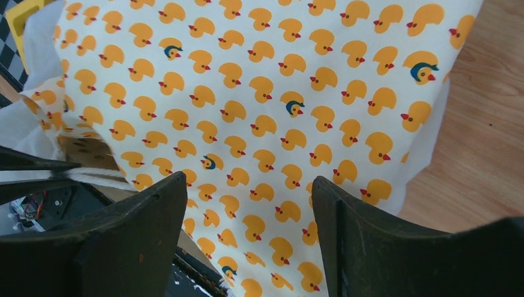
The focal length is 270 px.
1. For this frame, decide whether the end effector is aligned with the pillow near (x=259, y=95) to within 3 centimeters. Yes or no?
yes
2. Along the gripper's axis, how far is the pillow ahead of the jaws? Measure in centimetres. Round it. Leave out the unit.
5
